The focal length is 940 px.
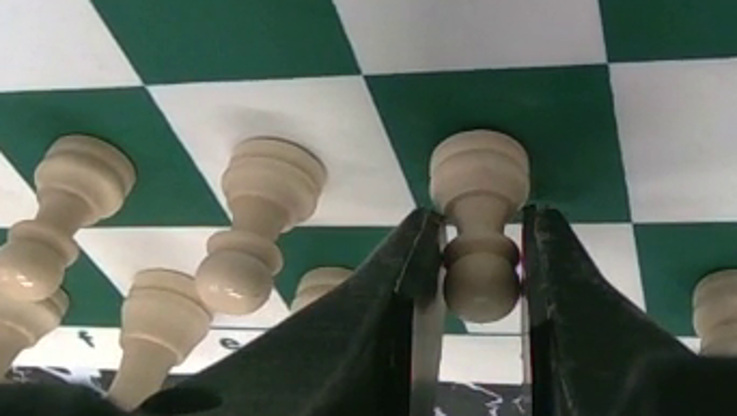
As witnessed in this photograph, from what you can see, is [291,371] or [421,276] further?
[421,276]

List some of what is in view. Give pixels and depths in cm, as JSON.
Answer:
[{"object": "upright cream pawn", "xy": [481, 179], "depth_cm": 14.2}]

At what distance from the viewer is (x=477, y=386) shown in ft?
0.70

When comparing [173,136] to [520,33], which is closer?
[520,33]

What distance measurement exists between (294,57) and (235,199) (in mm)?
28

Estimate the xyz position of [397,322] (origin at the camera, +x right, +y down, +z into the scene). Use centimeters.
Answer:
(0.4, 1.3, 11.0)

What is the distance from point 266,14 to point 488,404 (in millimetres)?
120

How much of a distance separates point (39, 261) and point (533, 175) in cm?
7.9

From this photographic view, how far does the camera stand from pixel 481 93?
5.35 inches

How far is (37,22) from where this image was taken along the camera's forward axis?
0.483 feet

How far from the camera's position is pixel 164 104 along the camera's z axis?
0.512 feet

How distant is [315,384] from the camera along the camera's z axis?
0.265ft

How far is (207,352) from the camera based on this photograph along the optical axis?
223 millimetres

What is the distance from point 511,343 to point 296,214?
0.06m

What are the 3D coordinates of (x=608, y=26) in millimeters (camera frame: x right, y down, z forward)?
(32, -24, 120)

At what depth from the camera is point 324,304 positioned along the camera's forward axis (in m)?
0.10

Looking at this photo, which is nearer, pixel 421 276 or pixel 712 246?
pixel 421 276

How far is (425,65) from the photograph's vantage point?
0.441 ft
